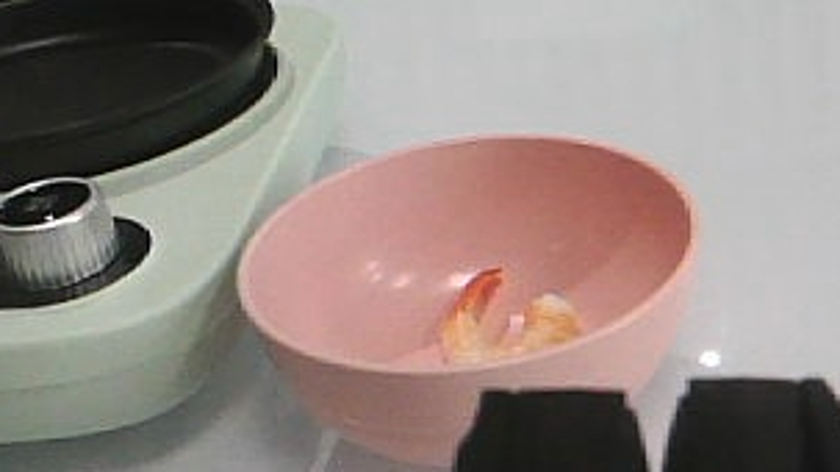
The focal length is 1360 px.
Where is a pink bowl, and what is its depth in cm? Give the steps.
Location: (350, 276)
Edges: (276, 361), (688, 205)
Span in the image = √((688 - 276)² + (361 - 205)²) = 441 px
Real span ≈ 12.8 cm
Depth = focal length · real span / span in the image = 1360 · 12.8 / 441 = 39.5 cm
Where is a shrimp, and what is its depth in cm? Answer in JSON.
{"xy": [550, 317], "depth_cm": 42.8}
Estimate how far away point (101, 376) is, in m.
0.37
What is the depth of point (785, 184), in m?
0.54
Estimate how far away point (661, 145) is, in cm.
57.6
